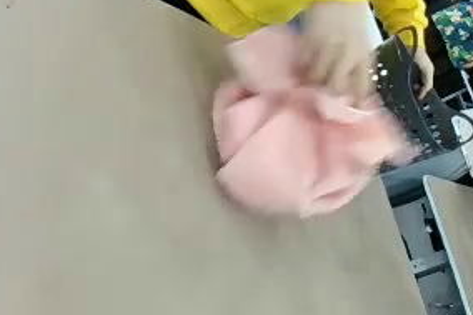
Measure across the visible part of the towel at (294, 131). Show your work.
Physical span ≈ 26.1 cm
Edges: (233, 42), (344, 204)
Span in the image = √((344 − 233)² + (204 − 42)²) = 196 px
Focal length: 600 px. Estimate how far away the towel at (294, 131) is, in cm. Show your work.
Distance from the camera = focal length × physical span / span in the image = 600 × 26.1 / 196 = 79.9 cm
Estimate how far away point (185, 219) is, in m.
0.665
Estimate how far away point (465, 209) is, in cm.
234.7
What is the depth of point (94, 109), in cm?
59.9
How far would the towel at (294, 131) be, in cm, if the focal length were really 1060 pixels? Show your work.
Distance from the camera = focal length × physical span / span in the image = 1060 × 26.1 / 196 = 141.2 cm
